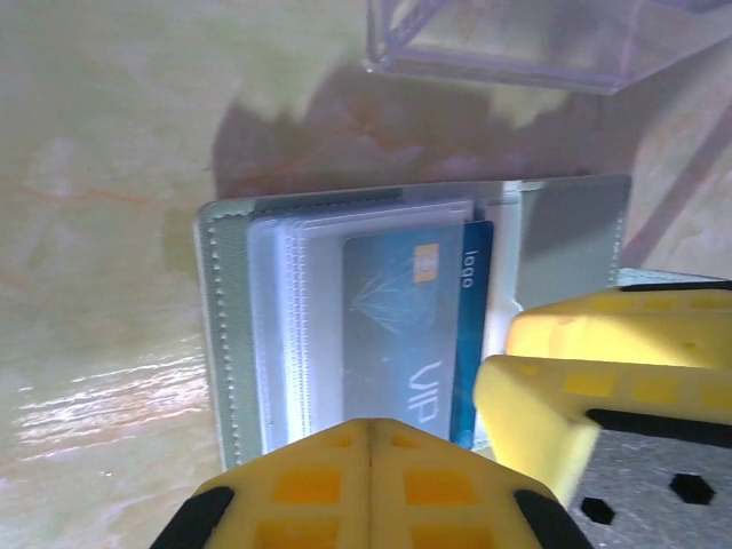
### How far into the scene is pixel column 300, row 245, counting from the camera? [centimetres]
It's 10.8 cm away.

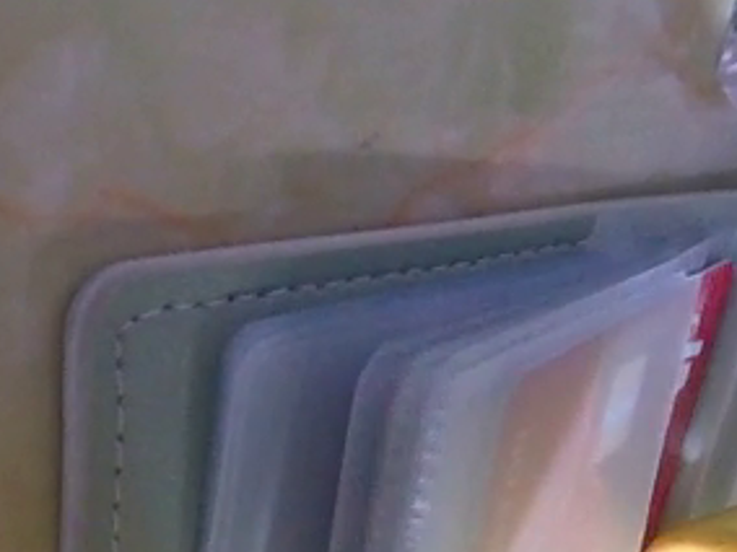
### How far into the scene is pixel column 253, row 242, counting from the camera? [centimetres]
It's 8.2 cm away.

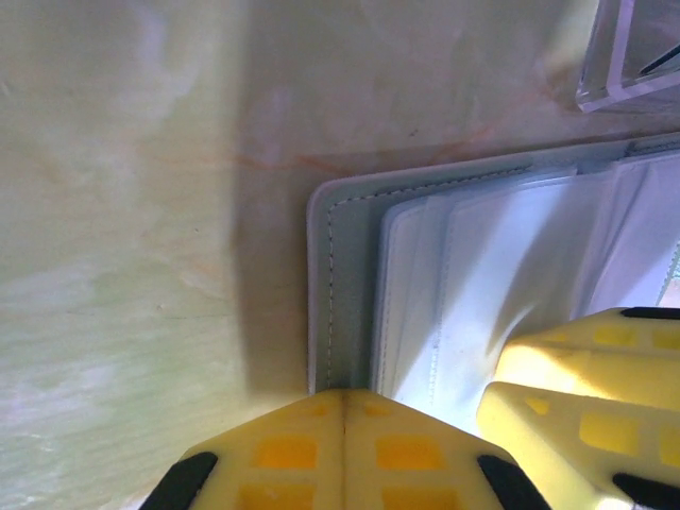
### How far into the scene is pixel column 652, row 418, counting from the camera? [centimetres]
It's 8.4 cm away.

